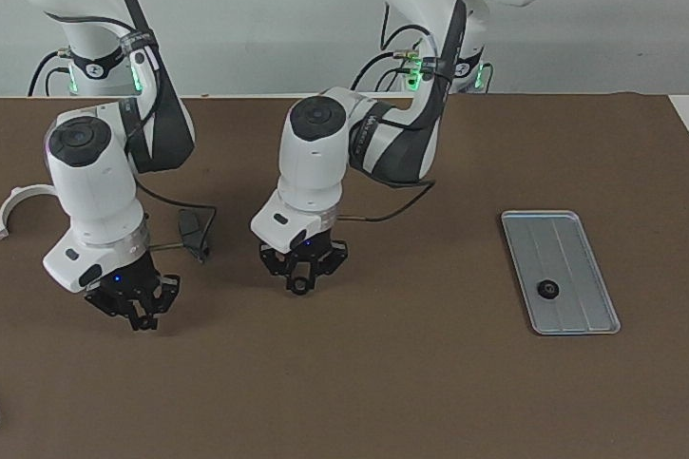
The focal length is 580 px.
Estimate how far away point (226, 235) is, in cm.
104.0
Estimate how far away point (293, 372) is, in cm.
89.5
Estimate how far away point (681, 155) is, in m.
1.17
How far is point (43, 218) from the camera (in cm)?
104.9
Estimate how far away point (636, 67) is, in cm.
206.0
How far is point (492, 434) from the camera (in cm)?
84.4
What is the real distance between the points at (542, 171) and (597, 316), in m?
0.31
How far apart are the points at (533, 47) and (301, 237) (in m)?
1.55
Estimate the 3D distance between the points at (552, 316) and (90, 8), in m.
0.83
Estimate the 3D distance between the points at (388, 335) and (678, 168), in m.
0.71
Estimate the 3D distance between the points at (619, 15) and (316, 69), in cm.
98.4
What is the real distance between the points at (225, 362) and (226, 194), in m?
0.33
